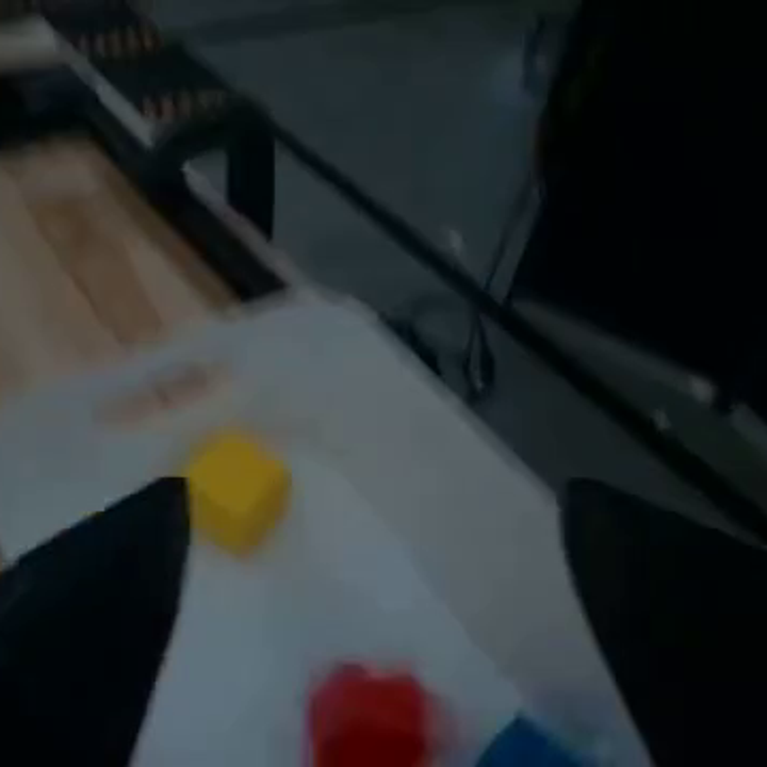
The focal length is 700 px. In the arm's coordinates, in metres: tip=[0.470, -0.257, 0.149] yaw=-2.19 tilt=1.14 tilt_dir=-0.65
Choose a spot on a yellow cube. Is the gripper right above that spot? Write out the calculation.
Yellow cube: pixel (235, 471)
Where the gripper would land: (322, 752)
Gap right in the image ≈ -0.031 m
Gap up in the image ≈ 0.092 m
Image right, in the arm's axes = (cos(yaw), sin(yaw)) = (cos(-2.19), sin(-2.19)) = (-0.580, -0.814)
Image up, in the arm's axes = (-sin(yaw), cos(yaw)) = (0.814, -0.580)
Move = gap right × image right + gap up × image up = -0.031 × (-0.580, -0.814) + 0.092 × (0.814, -0.580) = (0.093, -0.028) m
New position = tip + move = (0.470, -0.257) + (0.093, -0.028) = (0.563, -0.285) m
Length of the move = √(0.093² + (-0.028)²) = 0.097 m
Lined up (within 0.02 m)? 0.097 ≥ 0.02, so no
